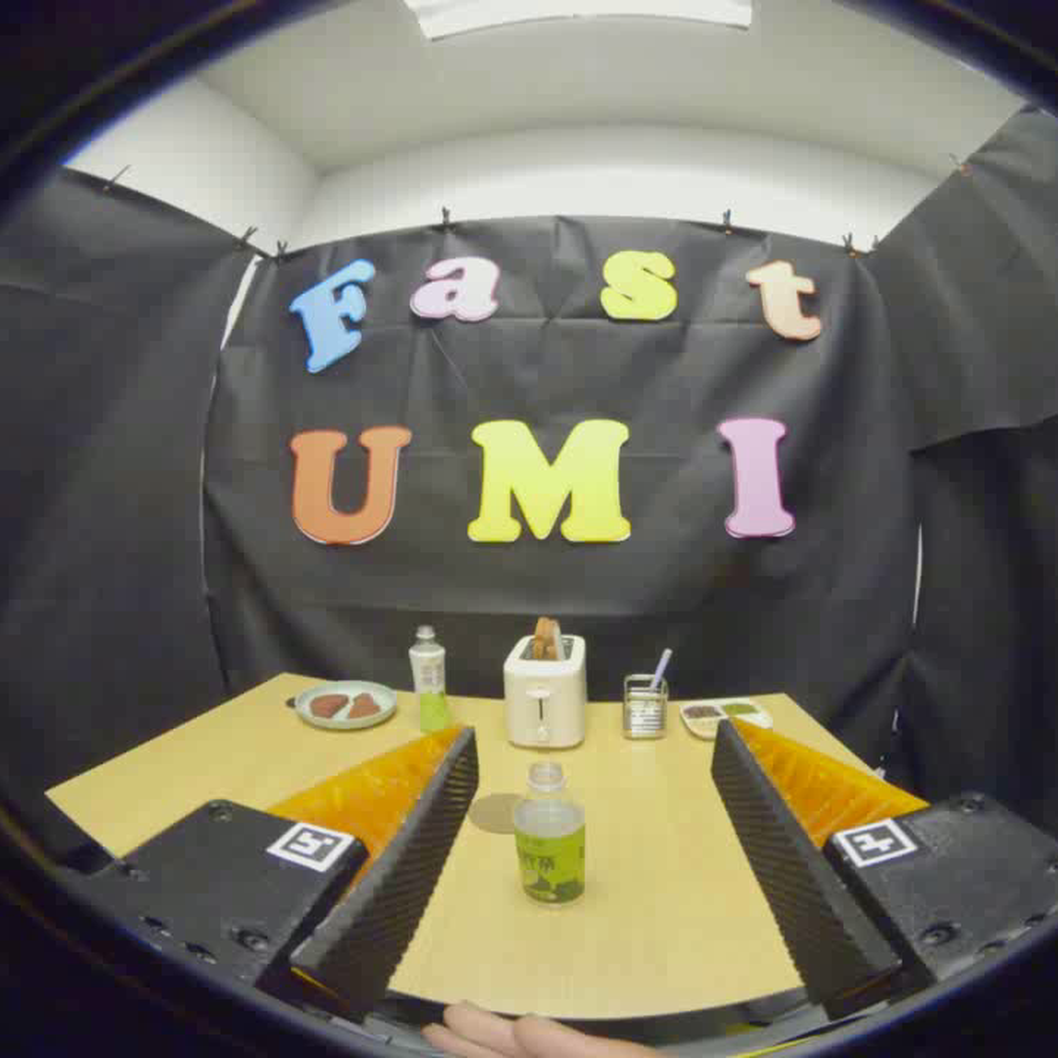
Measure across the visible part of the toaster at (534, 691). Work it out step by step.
Real size ≈ 12.9 cm
Edges: (504, 691), (585, 691)
Apparent size = 585 - 504 = 81 px
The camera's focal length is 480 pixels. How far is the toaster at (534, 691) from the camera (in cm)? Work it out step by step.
Depth = focal length * real size / apparent size = 480 * 12.9 / 81 = 76.4 cm
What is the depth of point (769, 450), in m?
0.999
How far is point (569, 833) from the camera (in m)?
0.303
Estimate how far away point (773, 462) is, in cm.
99.7
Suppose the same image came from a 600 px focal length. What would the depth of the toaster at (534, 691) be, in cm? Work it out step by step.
Depth = focal length * real size / apparent size = 600 * 12.9 / 81 = 95.6 cm
